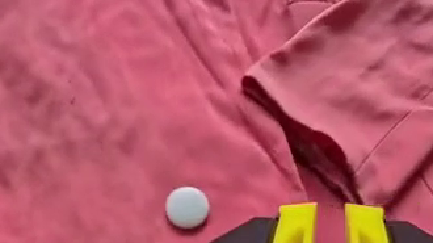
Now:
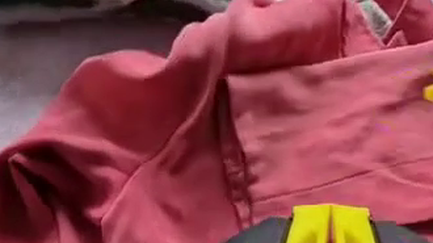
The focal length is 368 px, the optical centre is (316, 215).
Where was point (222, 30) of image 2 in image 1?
out of view
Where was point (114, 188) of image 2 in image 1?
out of view
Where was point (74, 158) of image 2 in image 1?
out of view
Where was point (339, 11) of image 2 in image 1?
out of view
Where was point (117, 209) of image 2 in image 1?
out of view
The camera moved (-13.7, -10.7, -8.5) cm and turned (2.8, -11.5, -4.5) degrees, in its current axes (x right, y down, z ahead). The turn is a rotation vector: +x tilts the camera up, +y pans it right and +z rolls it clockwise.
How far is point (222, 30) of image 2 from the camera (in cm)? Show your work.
Same point in image 1: out of view, so can't triangulate
Depth: about 25.4 cm
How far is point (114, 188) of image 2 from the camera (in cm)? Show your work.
Same point in image 1: out of view, so can't triangulate
Depth: about 24.4 cm
